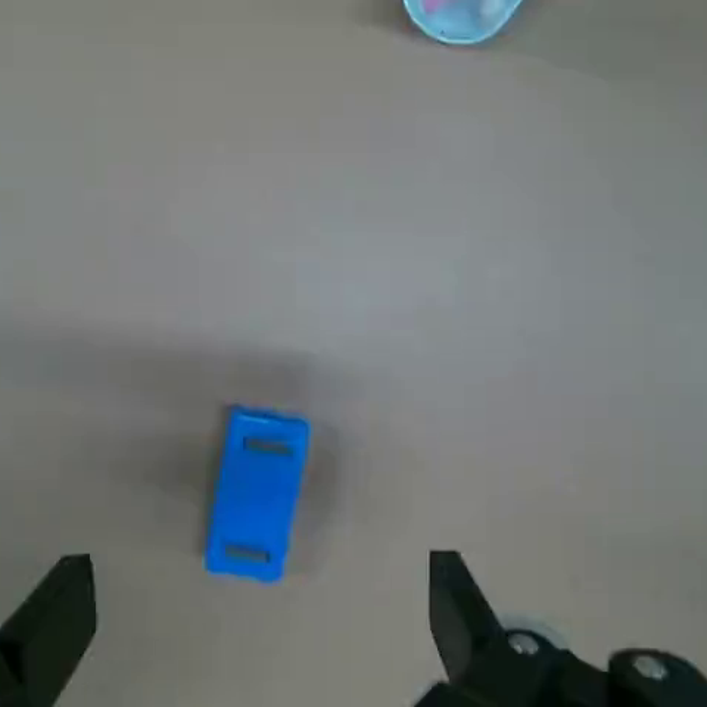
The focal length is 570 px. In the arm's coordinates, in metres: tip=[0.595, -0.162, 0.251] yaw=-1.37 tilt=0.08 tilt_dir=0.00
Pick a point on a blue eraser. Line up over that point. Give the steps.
Blue eraser: pixel (264, 442)
Spot straight below the gripper: (281, 426)
Offset right in the picture ≈ -0.011 m
Offset up in the picture ≈ -0.010 m
Picture right, in the arm's axes = (cos(yaw), sin(yaw)) = (cos(-1.37), sin(-1.37)) = (0.199, -0.980)
Picture up, in the arm's axes = (-sin(yaw), cos(yaw)) = (0.980, 0.199)
Move = offset right × picture right + offset up × picture up = -0.011 × (0.199, -0.980) + (-0.010) × (0.980, 0.199) = (-0.012, 0.009) m
Goal = tip + move = (0.595, -0.162) + (-0.012, 0.009) = (0.583, -0.153) m
Length of the move = √((-0.012)² + 0.009²) = 0.015 m
Lined up already (within 0.02 m)? 0.015 < 0.02, so yes
